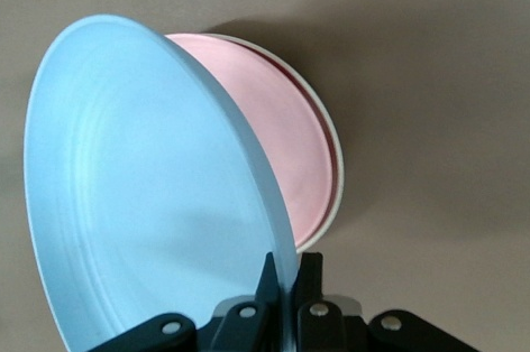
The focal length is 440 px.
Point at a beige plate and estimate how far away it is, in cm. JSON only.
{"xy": [334, 173], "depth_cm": 30.7}
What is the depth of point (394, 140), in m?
0.326
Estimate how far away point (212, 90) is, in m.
0.146
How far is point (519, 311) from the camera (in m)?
0.340
